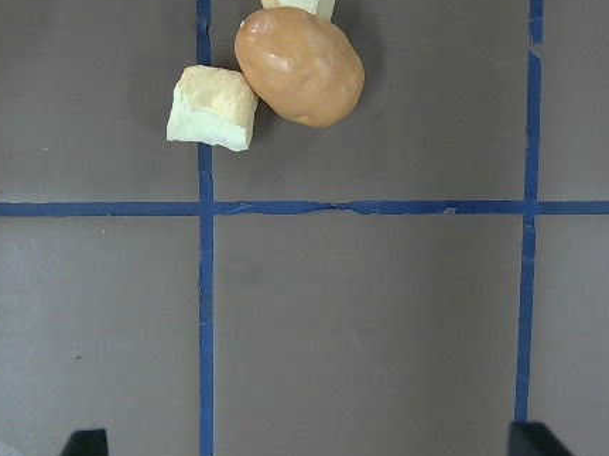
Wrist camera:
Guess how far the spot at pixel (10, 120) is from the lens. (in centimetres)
44.5 centimeters
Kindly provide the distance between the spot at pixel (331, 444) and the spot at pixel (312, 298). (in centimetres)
11.1 centimeters
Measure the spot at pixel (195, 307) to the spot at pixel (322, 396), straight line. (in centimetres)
11.5 centimeters
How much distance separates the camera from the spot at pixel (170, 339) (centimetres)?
47.6 centimeters
